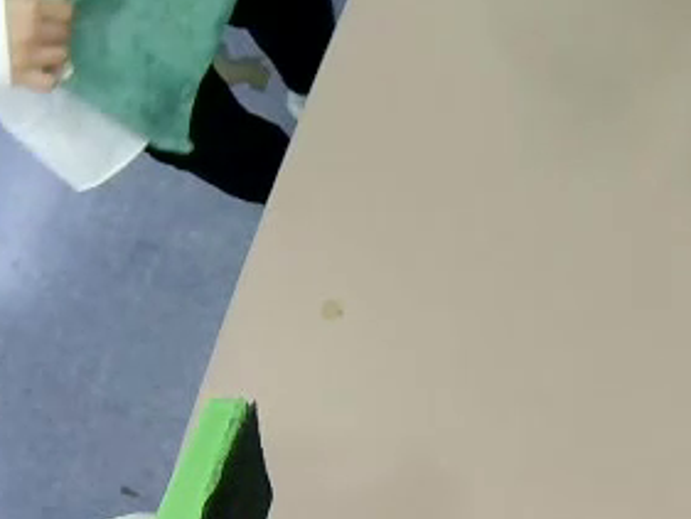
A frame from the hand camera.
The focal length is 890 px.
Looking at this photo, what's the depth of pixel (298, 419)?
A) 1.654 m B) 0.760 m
B)

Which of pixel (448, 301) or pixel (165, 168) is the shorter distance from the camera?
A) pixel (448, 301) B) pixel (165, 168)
A)

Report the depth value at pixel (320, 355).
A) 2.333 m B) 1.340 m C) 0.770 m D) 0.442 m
C)

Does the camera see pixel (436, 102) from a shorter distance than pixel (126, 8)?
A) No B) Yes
B)

